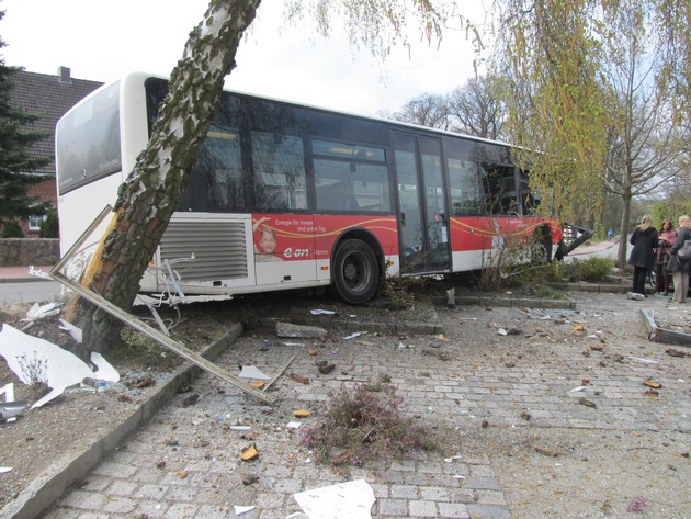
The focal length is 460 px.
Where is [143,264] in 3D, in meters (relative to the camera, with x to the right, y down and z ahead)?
(-1.80, 0.05, 4.11)

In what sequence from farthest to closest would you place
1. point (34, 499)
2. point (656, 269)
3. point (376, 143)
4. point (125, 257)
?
point (656, 269) → point (376, 143) → point (125, 257) → point (34, 499)

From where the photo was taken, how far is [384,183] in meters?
8.09

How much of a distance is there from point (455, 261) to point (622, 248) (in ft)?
31.5

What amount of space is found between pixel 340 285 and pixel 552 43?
4.29 metres

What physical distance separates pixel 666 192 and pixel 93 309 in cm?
2589

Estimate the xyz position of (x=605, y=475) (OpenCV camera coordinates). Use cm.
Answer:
(161, 134, 286)

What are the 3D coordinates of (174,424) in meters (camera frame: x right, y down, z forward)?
(-1.24, 1.20, 3.37)

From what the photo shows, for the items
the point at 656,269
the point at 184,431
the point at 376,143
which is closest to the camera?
the point at 184,431

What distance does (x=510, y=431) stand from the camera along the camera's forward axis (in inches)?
137

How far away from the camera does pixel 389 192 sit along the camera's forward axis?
26.7 feet

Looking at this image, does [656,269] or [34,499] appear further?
[656,269]

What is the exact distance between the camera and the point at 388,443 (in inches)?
119

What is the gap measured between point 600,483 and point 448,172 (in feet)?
24.1

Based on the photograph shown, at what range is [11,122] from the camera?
16.9 metres

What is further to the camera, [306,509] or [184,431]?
[184,431]

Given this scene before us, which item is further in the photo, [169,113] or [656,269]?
[656,269]

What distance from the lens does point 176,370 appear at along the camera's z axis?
4031 mm

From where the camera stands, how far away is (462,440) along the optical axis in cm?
331

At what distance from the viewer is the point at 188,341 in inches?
193

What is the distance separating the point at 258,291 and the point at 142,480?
12.1 feet

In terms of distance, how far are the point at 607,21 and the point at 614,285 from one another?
8.33 meters

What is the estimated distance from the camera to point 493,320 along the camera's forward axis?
7.57 meters
